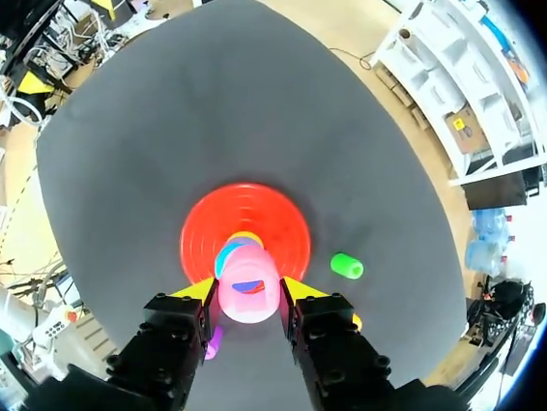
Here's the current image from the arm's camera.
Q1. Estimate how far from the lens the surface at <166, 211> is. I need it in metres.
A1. Approx. 0.26 m

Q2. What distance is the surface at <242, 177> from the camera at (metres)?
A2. Approx. 0.27 m

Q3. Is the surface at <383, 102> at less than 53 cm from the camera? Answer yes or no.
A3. No

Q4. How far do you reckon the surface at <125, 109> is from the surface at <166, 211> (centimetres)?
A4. Approx. 21 cm

